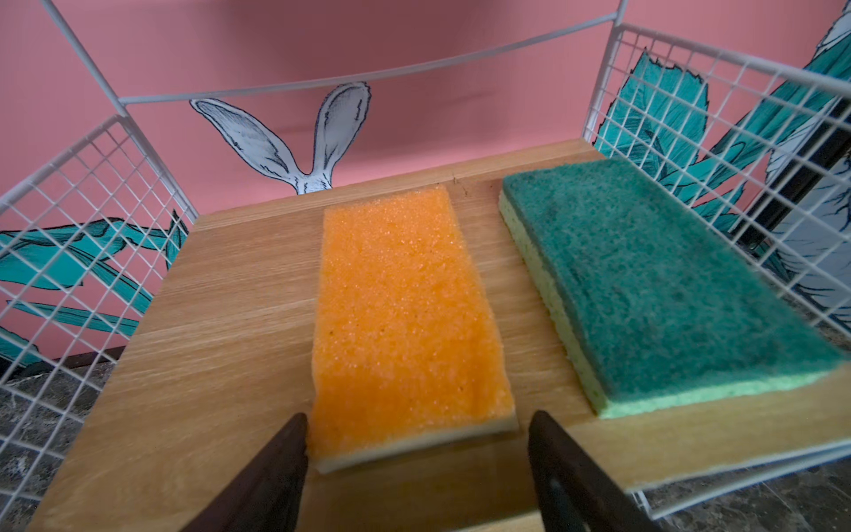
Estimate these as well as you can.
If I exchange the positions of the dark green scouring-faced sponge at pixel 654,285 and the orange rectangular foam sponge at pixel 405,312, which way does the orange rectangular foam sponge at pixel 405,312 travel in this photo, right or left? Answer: Right
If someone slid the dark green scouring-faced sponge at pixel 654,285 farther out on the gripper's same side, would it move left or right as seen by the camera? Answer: Right
